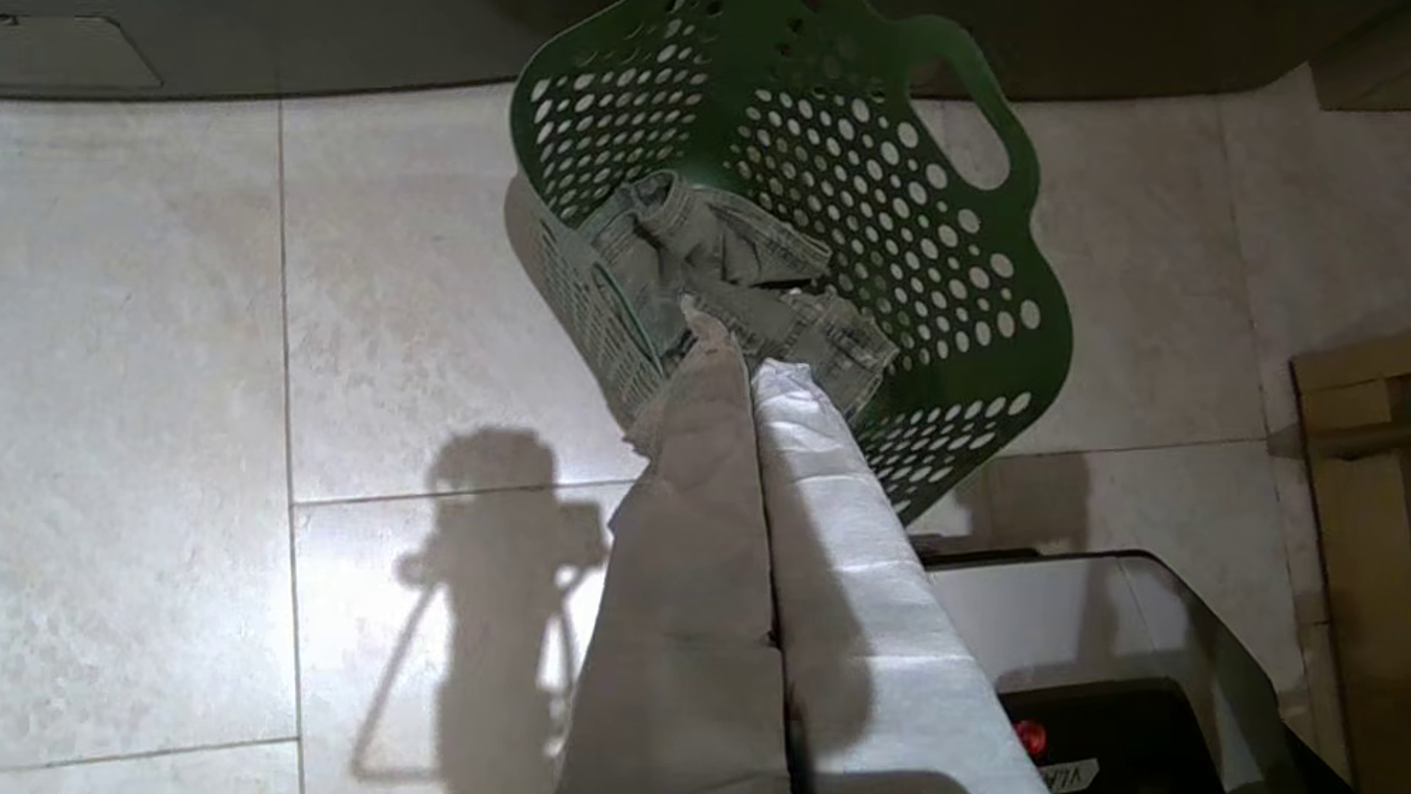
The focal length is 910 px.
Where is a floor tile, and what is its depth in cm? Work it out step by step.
Pixel: (81, 406)
Edges: (82, 756), (95, 103)
Span in the image = √((95 - 82)² + (756 - 103)²) = 653 px
Physical span ≈ 57.4 cm
Depth = focal length × physical span / span in the image = 910 × 57.4 / 653 = 80.0 cm
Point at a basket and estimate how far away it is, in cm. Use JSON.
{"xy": [728, 81], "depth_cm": 76.7}
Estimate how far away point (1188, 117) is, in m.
0.996
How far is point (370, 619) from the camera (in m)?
0.803
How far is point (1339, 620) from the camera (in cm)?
93.0
